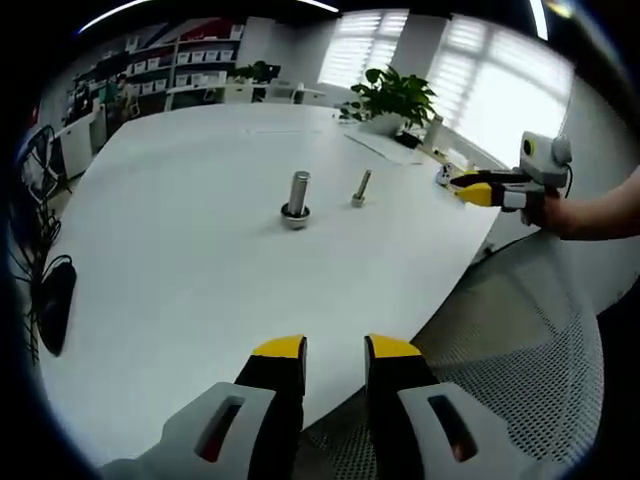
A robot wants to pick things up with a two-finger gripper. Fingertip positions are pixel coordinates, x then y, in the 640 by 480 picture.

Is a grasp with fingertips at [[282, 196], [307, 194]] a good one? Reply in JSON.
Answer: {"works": true}

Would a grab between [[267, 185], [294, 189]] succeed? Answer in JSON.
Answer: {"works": false, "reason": "finger_hits_object"}

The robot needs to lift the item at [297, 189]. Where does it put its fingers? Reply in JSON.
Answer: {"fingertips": [[275, 198], [318, 198]]}

